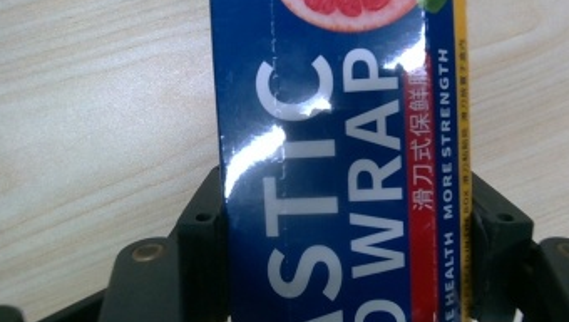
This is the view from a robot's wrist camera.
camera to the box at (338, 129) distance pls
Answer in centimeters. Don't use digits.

six centimetres

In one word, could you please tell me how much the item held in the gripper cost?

Unknown

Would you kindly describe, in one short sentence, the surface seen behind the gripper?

It is a light, pale surface with a faint streaky grain.

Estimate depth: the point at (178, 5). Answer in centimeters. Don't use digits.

twelve centimetres

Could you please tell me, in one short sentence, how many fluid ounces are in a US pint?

There are 16 US fluid ounces in one US pint.

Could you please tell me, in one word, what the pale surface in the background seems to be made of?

Wood

